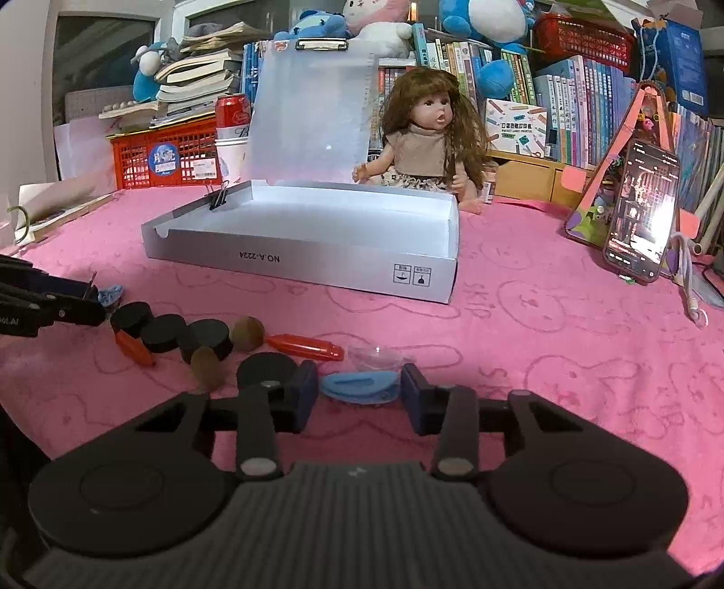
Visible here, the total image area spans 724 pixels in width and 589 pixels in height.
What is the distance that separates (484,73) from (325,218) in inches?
16.02

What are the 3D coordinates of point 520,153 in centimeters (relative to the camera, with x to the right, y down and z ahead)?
(29.3, -24.5, 52.6)

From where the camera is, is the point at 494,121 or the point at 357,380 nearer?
the point at 357,380

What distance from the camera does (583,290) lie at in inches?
10.69

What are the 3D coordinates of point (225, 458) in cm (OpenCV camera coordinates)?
(-5.5, 7.0, 12.0)

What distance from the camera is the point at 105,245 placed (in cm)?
33.7

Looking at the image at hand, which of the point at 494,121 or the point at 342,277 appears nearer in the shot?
the point at 342,277

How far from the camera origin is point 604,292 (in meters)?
0.27

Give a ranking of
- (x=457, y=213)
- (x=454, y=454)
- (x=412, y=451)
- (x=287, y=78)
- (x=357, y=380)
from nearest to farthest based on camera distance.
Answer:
(x=454, y=454), (x=412, y=451), (x=357, y=380), (x=457, y=213), (x=287, y=78)

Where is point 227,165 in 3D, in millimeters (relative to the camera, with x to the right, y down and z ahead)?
(-240, -227, 560)

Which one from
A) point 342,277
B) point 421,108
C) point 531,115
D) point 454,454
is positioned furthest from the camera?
point 531,115

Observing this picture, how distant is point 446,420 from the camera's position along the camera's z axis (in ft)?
0.24

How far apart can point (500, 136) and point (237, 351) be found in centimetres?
55.9

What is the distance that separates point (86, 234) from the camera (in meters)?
0.38

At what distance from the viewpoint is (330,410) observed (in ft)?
0.51

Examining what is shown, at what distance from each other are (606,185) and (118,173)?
1.02 m

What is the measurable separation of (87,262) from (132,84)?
0.72 m

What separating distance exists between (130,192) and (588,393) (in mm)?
848

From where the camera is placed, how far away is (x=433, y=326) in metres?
0.22

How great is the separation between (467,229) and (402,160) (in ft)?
0.62

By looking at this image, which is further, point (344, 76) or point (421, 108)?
point (344, 76)

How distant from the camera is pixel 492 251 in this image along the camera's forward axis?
34.0 cm

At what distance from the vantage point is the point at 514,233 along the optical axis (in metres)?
0.40
